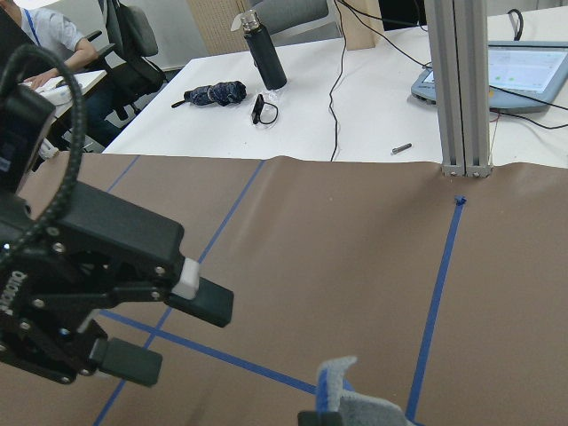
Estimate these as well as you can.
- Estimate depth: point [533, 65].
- 884 millimetres
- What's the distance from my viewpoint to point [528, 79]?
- 860 millimetres
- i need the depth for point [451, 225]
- 592 millimetres
